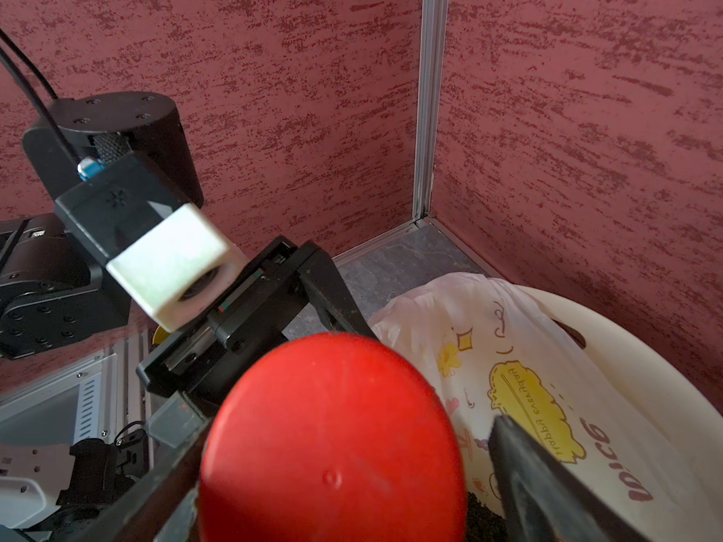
What is the true 3D distance from the spot at (137,68) to the spot at (480,406)? Use millimetres.
584 mm

What's the length of the vector from the spot at (621,254) to the spot at (603,230)? Use millimetres.
39 mm

how far apart the spot at (50,464) and the spot at (585,390)
Use millimetres.
559 mm

depth from camera for the spot at (621,254)
Use millimetres.
450 mm

